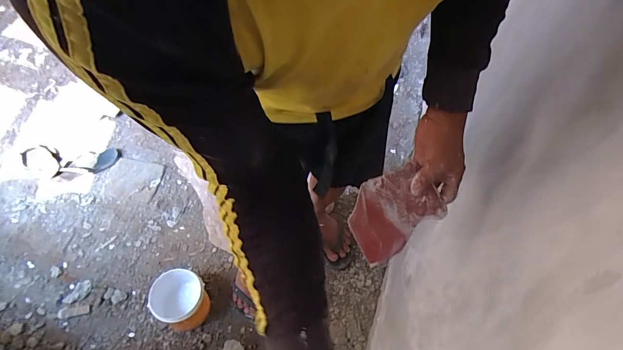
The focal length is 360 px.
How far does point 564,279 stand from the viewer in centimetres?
32.8

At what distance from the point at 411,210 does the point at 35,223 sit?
135.9 centimetres

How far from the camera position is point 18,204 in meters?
1.307

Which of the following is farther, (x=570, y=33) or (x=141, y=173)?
(x=141, y=173)

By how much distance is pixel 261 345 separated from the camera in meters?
1.164

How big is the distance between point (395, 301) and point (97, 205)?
110.3 cm

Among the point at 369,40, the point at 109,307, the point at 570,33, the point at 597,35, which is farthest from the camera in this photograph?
the point at 109,307

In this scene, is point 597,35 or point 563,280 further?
point 597,35

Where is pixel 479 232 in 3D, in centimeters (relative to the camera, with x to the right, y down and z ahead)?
(26.1, 8.9, 55.7)

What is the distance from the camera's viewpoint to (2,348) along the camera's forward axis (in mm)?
1056

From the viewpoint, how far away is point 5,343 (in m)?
1.068

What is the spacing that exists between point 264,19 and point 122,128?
4.971 ft

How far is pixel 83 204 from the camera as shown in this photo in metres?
1.323

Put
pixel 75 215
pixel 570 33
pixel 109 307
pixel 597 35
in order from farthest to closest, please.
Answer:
pixel 75 215
pixel 109 307
pixel 570 33
pixel 597 35

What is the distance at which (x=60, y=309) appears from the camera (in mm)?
1148

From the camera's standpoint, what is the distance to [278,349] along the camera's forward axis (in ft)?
1.264

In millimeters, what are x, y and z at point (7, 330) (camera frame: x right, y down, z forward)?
(-924, 473, 1093)

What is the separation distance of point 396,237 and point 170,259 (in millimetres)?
967

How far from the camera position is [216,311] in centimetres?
118.5

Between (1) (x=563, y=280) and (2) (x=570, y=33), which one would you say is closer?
(1) (x=563, y=280)

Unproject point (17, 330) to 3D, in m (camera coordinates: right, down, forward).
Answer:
(-0.899, 0.474, 1.097)

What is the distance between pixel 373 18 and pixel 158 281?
105.9 centimetres

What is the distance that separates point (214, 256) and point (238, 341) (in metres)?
0.299
